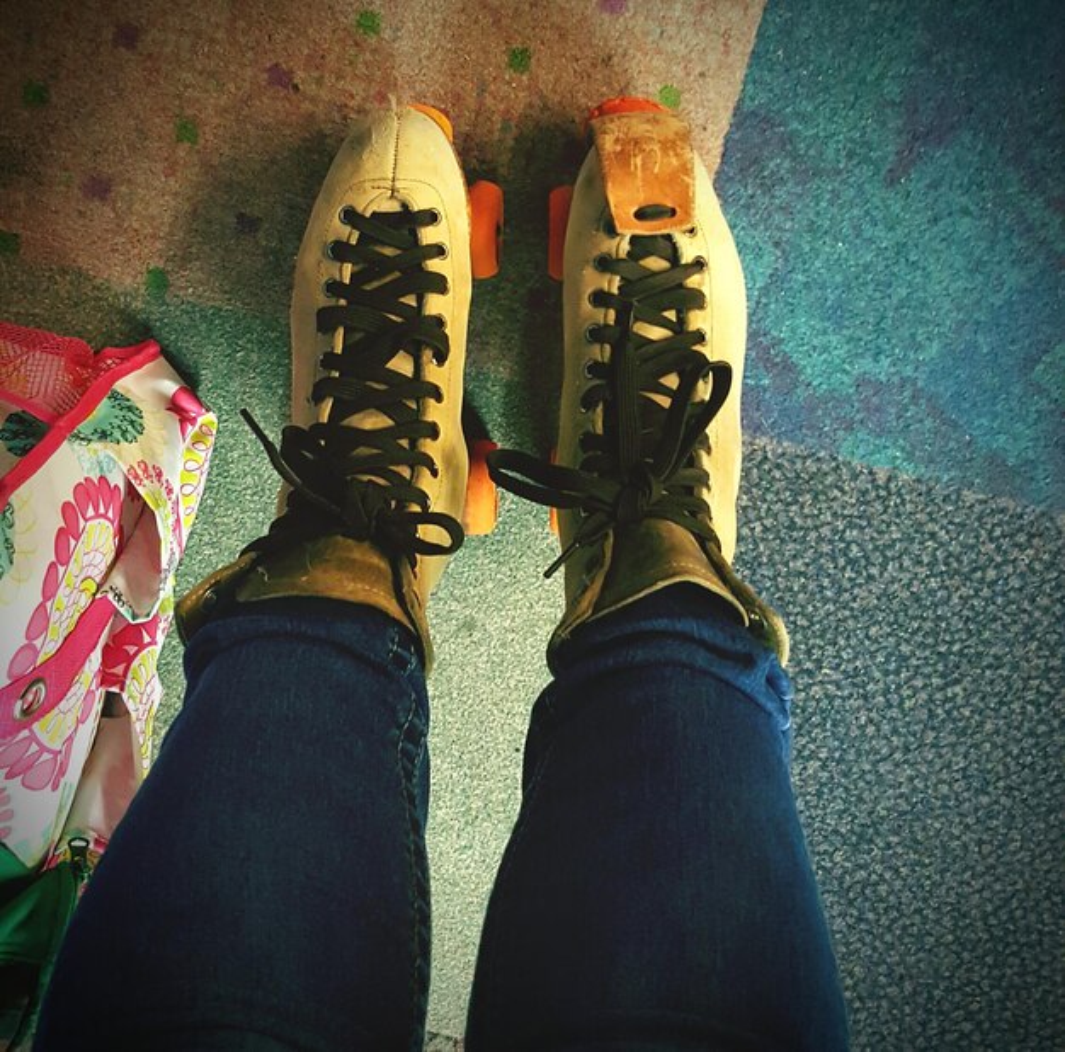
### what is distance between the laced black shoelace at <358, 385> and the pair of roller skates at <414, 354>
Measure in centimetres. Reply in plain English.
Approximately 4cm.

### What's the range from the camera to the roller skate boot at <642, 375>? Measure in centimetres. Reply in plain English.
The depth is 66cm.

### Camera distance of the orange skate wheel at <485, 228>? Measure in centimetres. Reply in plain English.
The orange skate wheel at <485, 228> sits about 69cm away.

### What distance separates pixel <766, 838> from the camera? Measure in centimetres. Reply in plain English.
Maybe 51cm.

